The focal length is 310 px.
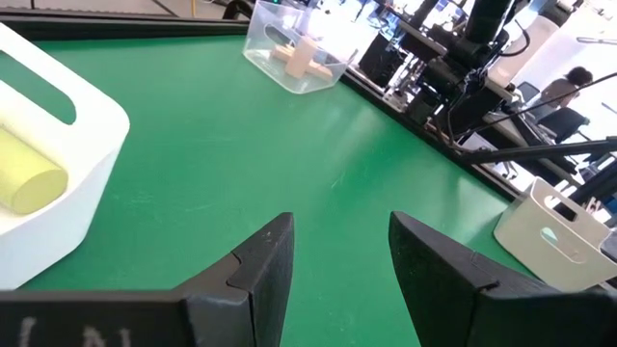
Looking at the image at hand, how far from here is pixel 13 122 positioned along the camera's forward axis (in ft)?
0.586

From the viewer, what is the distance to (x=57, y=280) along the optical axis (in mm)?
157

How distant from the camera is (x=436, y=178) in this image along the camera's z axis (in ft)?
1.770

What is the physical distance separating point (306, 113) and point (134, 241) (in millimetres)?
321

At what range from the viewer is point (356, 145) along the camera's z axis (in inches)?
18.64

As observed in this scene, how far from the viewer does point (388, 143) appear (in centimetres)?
54.9

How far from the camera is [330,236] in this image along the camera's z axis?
0.959 ft

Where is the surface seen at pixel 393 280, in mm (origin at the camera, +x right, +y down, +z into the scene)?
(77, 98, 291)

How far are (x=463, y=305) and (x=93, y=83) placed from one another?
13.16 inches

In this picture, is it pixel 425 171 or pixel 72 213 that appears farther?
pixel 425 171

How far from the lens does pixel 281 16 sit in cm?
52.4

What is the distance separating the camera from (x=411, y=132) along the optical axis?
664mm

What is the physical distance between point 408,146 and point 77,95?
525 millimetres

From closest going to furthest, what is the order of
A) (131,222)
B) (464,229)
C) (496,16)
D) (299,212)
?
1. (131,222)
2. (299,212)
3. (464,229)
4. (496,16)

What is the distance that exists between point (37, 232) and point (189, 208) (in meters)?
0.107

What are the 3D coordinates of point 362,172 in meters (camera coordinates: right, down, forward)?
(0.068, -0.006, 0.418)

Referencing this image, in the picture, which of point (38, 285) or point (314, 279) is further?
point (314, 279)

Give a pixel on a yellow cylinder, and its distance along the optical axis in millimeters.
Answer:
[28, 178], 164 millimeters
